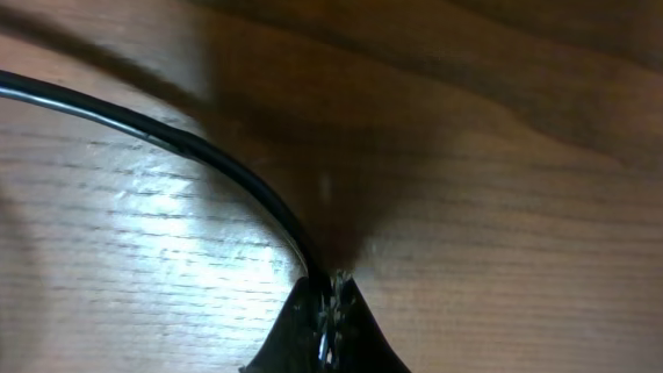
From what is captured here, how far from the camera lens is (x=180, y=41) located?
7.4 centimetres

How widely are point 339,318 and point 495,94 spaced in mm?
60

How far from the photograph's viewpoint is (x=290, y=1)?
7.3 cm

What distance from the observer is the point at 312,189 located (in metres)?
0.09

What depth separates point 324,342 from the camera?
0.213ft

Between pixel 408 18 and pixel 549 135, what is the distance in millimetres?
46

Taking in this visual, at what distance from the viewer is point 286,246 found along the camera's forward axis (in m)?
0.10

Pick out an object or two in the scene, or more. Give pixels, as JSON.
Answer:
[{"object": "black cable", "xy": [98, 114]}]

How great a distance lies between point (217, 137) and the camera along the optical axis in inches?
3.27

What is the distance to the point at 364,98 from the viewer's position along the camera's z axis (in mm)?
83

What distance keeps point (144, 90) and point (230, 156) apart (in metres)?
0.02

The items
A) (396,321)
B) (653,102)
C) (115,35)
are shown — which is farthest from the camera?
(396,321)

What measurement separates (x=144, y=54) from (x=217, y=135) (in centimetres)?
2.2

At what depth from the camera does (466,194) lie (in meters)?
0.10

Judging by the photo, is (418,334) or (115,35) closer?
(115,35)

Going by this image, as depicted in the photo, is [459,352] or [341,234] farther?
[459,352]

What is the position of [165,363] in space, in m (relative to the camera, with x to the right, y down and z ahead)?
(-0.049, 0.052, 0.110)

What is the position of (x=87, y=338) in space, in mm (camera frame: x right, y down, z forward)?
(-69, 43, 103)
